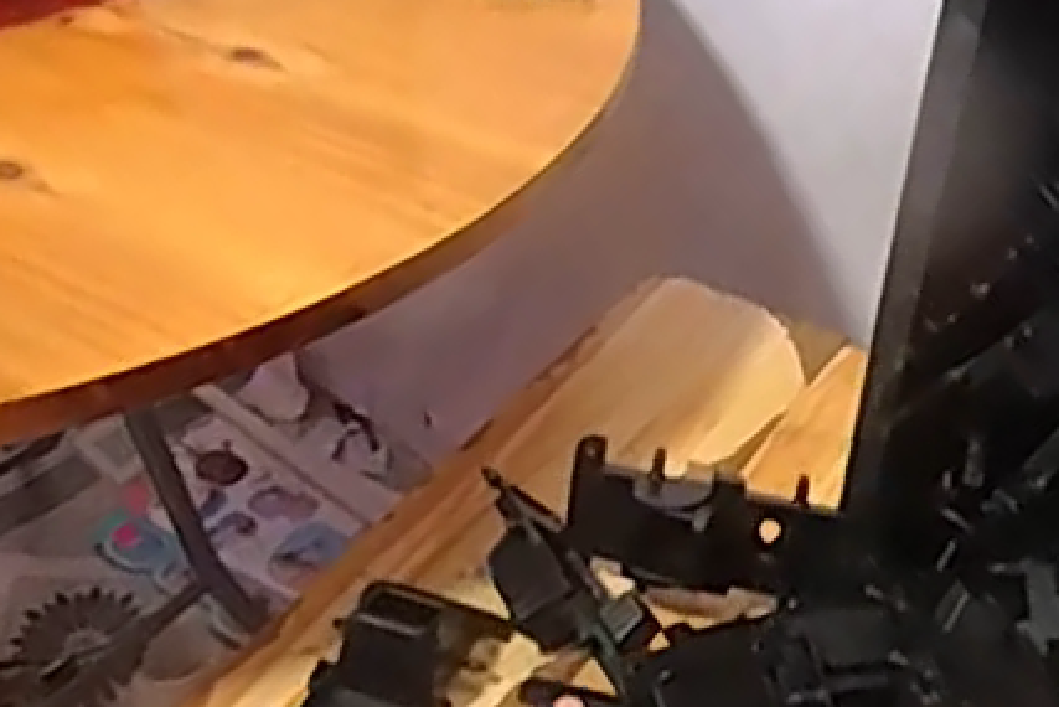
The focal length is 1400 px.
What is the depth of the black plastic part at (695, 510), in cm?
66.9
